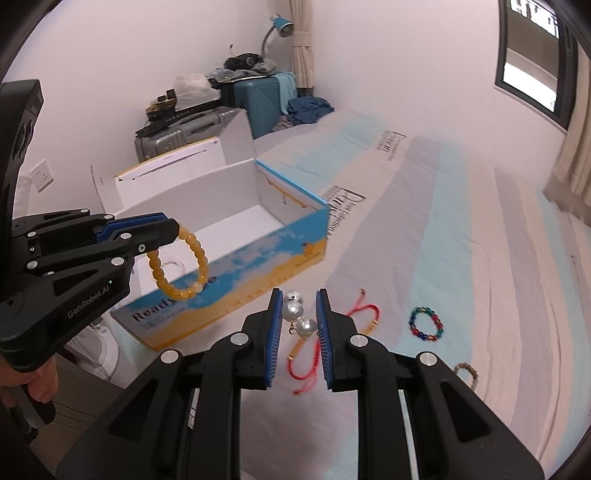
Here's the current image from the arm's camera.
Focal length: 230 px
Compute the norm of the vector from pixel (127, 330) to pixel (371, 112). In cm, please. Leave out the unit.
127.7
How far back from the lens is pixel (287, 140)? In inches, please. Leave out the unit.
34.2
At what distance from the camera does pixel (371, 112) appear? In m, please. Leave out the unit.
1.022
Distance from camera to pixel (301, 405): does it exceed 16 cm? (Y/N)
Y
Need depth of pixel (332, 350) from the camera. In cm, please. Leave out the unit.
7.4
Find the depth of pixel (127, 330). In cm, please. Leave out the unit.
21.2
